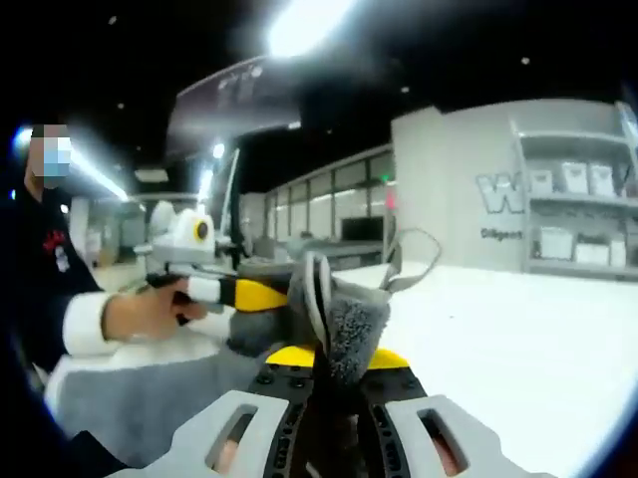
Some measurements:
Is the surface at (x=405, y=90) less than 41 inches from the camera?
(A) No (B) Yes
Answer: (A) No
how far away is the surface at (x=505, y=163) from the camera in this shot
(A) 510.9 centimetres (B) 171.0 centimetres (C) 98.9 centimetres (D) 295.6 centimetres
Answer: (B) 171.0 centimetres
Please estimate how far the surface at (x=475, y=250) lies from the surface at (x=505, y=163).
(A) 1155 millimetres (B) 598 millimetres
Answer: (A) 1155 millimetres
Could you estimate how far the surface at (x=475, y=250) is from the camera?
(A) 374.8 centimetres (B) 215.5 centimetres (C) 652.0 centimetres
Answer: (B) 215.5 centimetres
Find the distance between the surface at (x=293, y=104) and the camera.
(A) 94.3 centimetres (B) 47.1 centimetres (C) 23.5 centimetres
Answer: (B) 47.1 centimetres
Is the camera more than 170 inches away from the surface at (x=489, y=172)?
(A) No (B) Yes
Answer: (A) No
